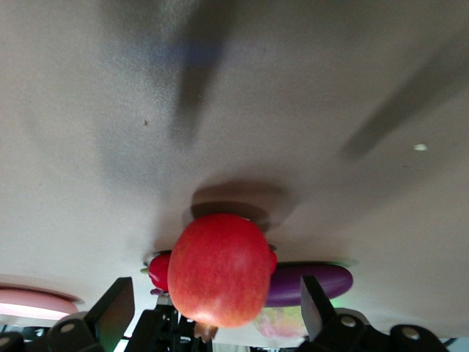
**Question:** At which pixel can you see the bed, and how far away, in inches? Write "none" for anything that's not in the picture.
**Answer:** none

**Question:** Give a pixel on the pomegranate, and its distance along the optical axis in inches. Write "none" for anything that's not in the picture.
**Answer:** [220, 268], 7 inches

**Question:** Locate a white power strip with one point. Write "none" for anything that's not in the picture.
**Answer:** none

